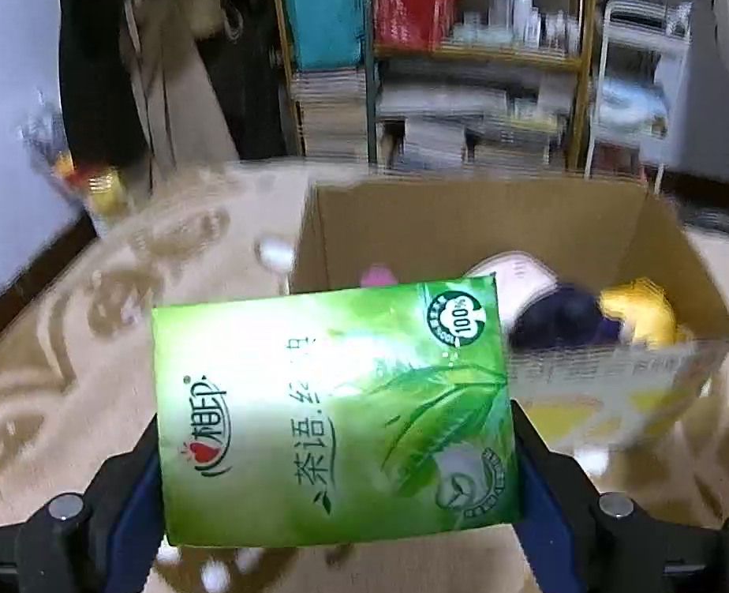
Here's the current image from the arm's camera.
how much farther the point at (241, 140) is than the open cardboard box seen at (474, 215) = 861 mm.
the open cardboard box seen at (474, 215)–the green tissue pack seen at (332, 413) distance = 258 mm.
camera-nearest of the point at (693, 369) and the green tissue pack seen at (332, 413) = The green tissue pack seen at (332, 413).
